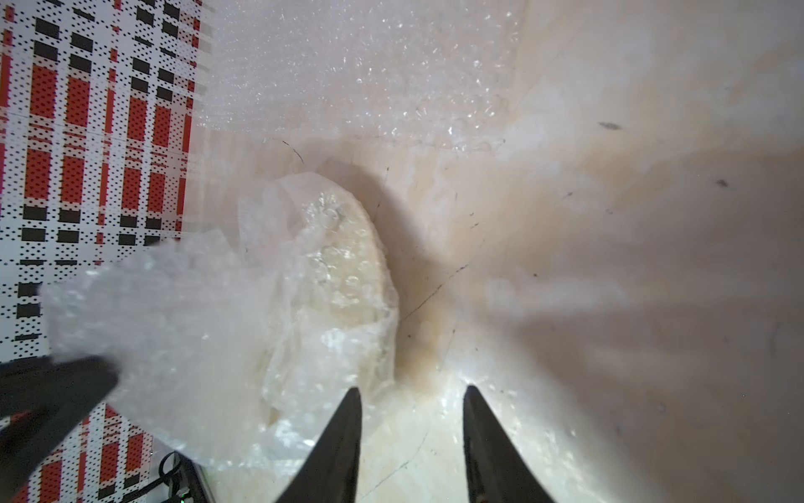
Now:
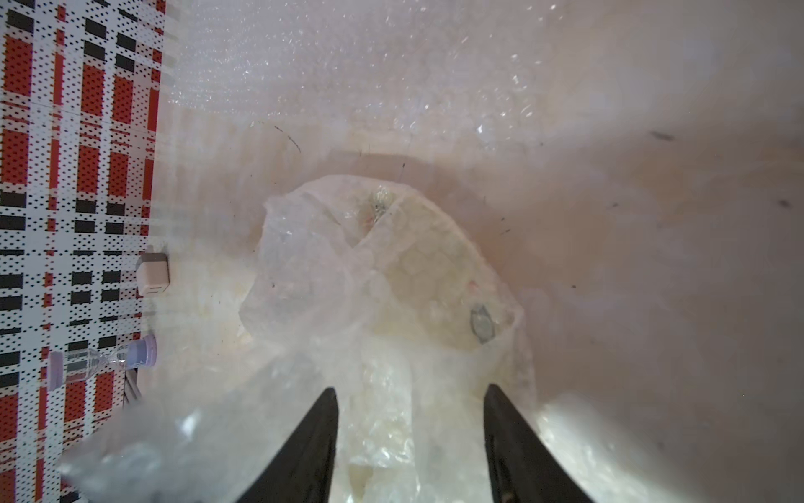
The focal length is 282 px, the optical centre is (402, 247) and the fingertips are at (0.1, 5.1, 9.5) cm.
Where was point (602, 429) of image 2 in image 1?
[565, 415]
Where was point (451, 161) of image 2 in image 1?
[428, 162]
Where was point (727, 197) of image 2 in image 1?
[671, 181]
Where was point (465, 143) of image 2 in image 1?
[439, 145]
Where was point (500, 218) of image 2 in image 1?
[469, 213]
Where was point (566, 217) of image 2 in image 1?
[527, 208]
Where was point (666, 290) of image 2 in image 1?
[619, 276]
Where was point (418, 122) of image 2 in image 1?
[399, 128]
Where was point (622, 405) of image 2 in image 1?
[582, 390]
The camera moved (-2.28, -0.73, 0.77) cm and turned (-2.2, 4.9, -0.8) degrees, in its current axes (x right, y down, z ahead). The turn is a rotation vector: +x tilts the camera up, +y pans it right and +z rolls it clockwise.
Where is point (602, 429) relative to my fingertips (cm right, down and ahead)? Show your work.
In image 1: (565, 415)
Lens distortion: small
Without the rotation = (565, 415) rotated by (2.2, -4.9, 0.8) degrees = (529, 396)
Shift in x = 529 - 602 = -73 px
Pixels from centre = 529 - 402 = 127 px
Depth = (focal length * move right - pixels from centre * move ahead) / shift = (282 * (-2.28) - 127 * 0.77) / (-73) = (-642.96 - 97.79) / (-73) = -740.75 / (-73) = 10.1 cm
Right of the camera: about 7.2 cm
Down from the camera: about 6.1 cm
From the fingertips = (right, down, depth) - fingertips = (7.2, 6.1, 10.1) - (0.1, 5.1, 9.5) = (7.1, 1.0, 0.6) cm
Would closing now pinch that exact spot? no
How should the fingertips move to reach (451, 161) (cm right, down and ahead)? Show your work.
In image 1: (428, 162)
Lens distortion: small
Without the rotation = (428, 162) rotated by (2.2, -4.9, 0.8) degrees = (405, 151)
Shift in x = 405 - 451 = -46 px
Pixels from centre = 405 - 402 = 3 px
Depth = (focal length * move right - pixels from centre * move ahead) / shift = (282 * (-2.28) - 3 * 0.77) / (-46) = (-642.96 - 2.31) / (-46) = -645.27 / (-46) = 14.0 cm
Right of the camera: about 2.4 cm
Down from the camera: about -4.0 cm
From the fingertips = (right, down, depth) - fingertips = (2.4, -4.0, 14.0) - (0.1, 5.1, 9.5) = (2.3, -9.1, 4.5) cm
Would closing now pinch that exact spot? no
